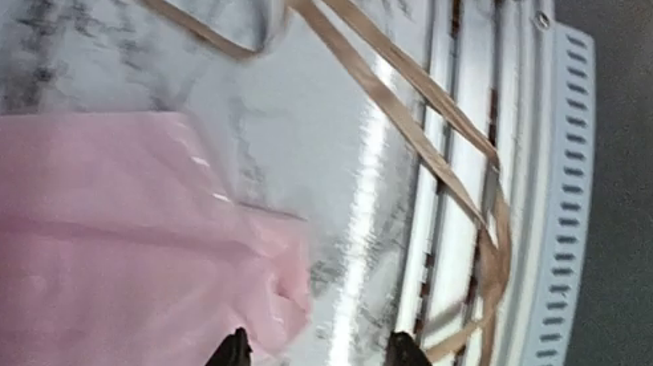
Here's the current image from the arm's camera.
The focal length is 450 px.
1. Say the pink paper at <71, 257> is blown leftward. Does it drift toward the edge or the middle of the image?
The edge
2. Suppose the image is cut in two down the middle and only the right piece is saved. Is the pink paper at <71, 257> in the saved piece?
No
